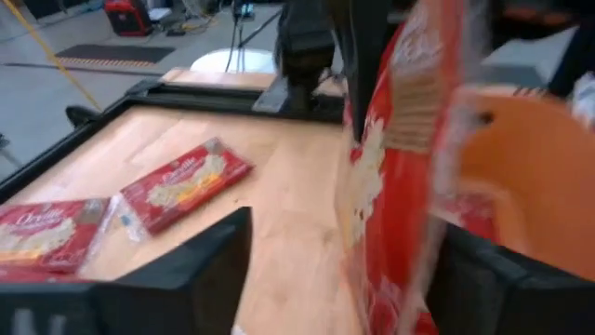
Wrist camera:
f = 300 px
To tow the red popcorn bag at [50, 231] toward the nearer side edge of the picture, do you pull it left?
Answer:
yes
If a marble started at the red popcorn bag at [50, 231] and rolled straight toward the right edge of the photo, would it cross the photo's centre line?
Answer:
yes
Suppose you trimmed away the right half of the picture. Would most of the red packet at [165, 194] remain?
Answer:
yes
